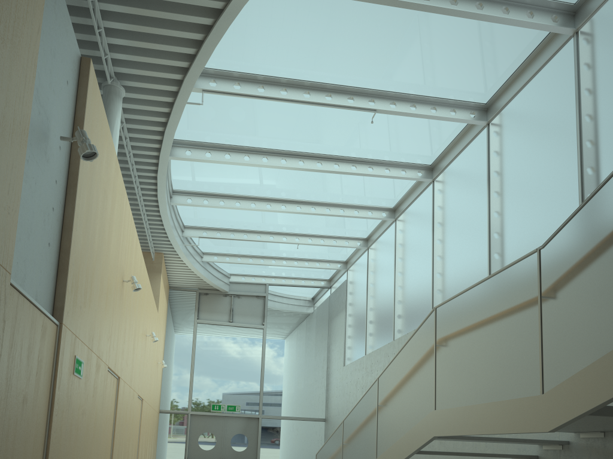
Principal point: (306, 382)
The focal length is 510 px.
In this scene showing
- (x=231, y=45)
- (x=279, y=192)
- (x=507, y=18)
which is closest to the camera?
(x=507, y=18)

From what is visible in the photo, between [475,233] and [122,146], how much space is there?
5.18 meters

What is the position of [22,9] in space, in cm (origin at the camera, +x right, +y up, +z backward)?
(-138, 181, -246)

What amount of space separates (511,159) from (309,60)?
285 centimetres

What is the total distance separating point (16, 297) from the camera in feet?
8.97

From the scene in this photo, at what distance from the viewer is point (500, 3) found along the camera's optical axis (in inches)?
212

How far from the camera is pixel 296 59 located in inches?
243

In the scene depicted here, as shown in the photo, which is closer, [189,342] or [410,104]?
[410,104]

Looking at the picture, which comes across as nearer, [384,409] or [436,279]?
[384,409]

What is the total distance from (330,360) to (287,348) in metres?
1.30

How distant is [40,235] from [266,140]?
221 inches

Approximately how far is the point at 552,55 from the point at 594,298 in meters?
4.61

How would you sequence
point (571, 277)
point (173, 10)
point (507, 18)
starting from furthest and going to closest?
point (507, 18) > point (173, 10) > point (571, 277)

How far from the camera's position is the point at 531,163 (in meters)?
6.19

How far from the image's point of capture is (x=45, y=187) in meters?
3.22

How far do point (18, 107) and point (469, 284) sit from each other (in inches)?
245

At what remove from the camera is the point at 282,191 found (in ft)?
31.7

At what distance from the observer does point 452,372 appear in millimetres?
4520

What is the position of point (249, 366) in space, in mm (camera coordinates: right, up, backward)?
(-1632, 428, -14669)

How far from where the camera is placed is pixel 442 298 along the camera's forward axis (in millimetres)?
8230

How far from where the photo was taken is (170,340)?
14.3 metres

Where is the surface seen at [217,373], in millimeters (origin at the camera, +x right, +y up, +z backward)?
(-2525, 235, -14443)

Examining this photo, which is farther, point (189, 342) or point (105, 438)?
point (189, 342)
